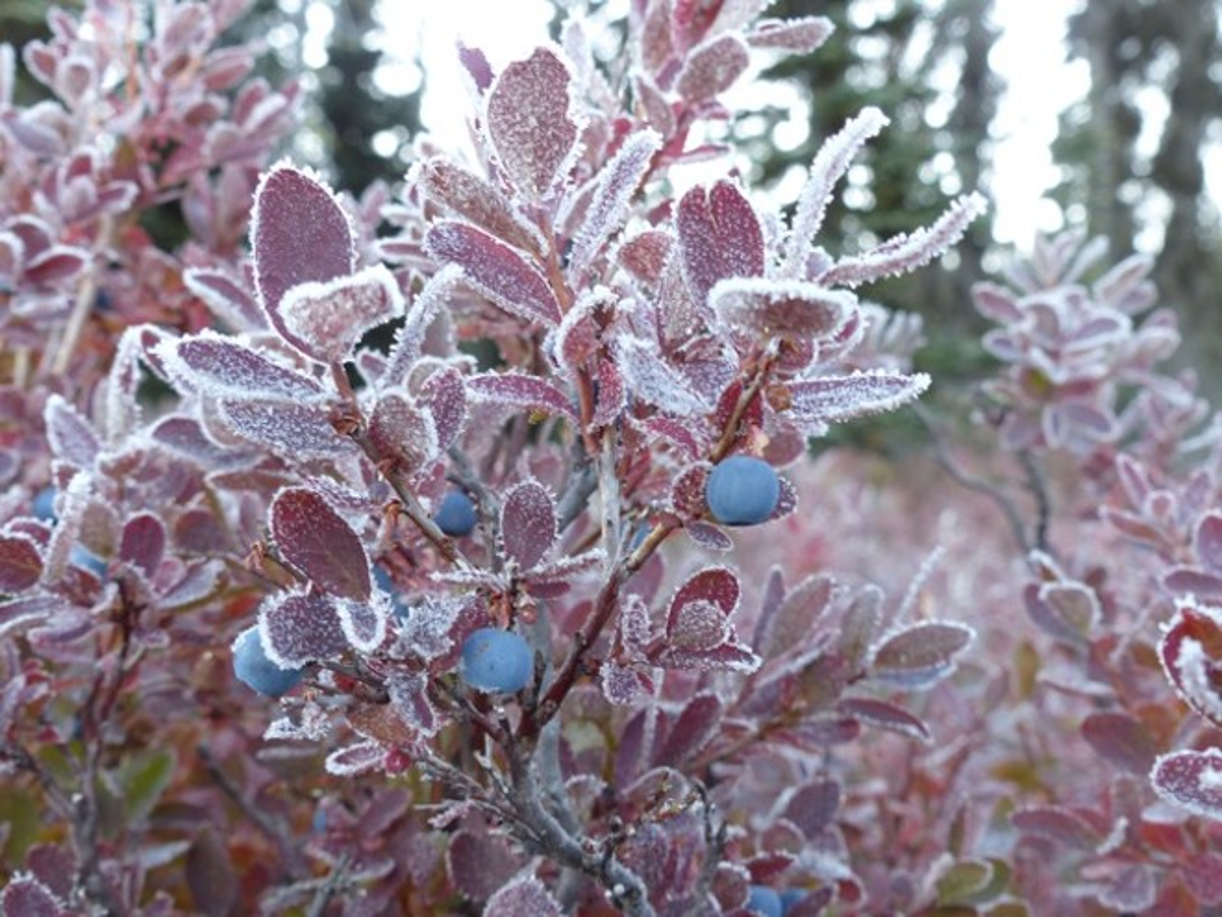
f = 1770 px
the red leaf at pixel column 234, row 369 estimated length:
1.8 centimetres
the red leaf at pixel column 234, row 369 distance to camera:
19.2 centimetres
